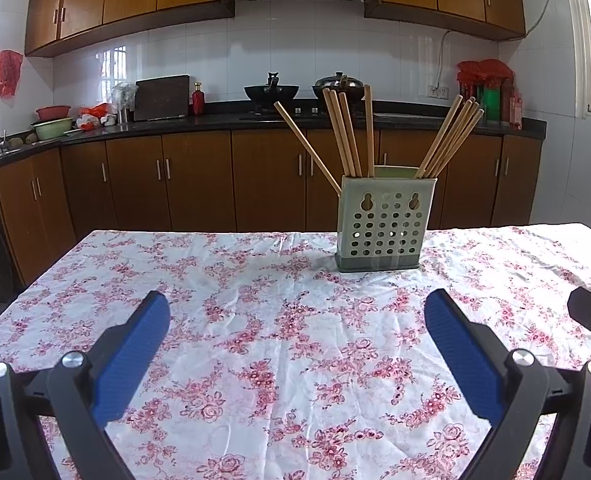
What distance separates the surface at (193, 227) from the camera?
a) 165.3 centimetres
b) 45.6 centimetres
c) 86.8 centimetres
a
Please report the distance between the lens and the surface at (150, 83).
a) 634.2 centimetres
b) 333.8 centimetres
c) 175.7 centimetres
c
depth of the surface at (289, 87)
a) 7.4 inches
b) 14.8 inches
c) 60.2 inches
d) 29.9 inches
c
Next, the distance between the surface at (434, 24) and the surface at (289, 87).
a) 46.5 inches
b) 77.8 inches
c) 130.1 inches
a
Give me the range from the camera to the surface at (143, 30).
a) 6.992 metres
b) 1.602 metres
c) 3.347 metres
b
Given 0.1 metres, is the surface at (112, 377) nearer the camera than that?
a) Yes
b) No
a
